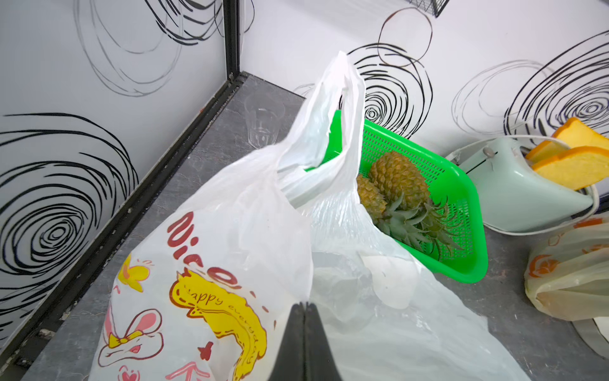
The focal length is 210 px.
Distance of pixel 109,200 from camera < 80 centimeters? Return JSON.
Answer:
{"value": true}
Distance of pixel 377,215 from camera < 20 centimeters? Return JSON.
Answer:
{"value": false}
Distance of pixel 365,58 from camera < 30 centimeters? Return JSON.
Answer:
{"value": false}
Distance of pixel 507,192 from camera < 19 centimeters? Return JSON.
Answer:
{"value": false}
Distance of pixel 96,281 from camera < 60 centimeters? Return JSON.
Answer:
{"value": true}
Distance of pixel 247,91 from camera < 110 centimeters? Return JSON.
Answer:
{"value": true}
